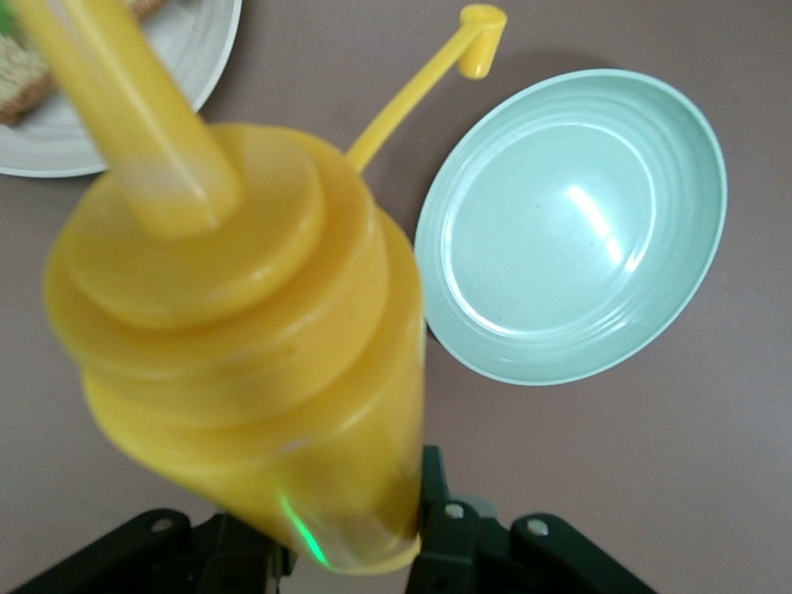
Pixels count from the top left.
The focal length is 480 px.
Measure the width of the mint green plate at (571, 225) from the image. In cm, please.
Close to 19.6 centimetres.
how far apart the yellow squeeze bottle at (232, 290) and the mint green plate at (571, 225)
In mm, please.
~287 millimetres
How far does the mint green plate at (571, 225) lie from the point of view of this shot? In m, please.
0.306 metres from the camera.
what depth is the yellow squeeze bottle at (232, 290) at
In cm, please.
It's roughly 5.5 centimetres from the lens.
